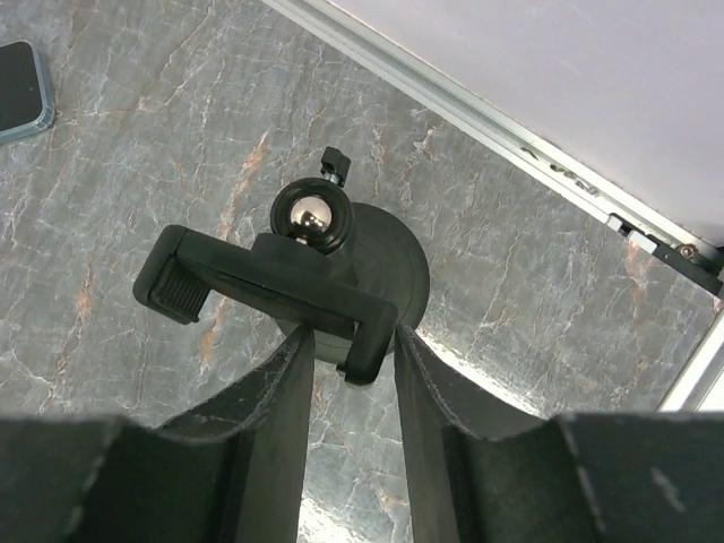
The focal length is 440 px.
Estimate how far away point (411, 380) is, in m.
0.105
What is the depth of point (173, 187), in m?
0.331
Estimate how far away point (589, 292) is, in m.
0.304
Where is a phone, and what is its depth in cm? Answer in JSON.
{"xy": [26, 91], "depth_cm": 33.8}
